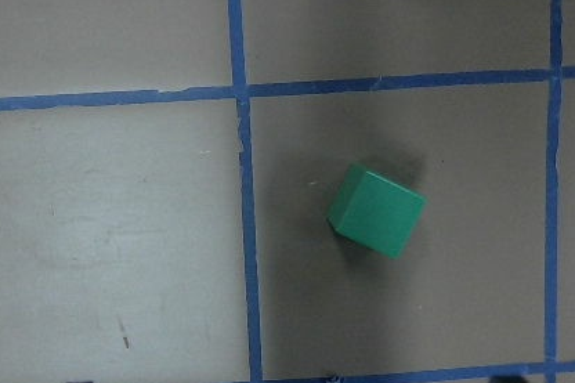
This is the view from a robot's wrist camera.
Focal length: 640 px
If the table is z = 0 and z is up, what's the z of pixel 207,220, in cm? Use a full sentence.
Measured up from the table, pixel 207,220 is at 0.0 centimeters.
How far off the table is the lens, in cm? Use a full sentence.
The camera is 49.2 centimeters above the table.
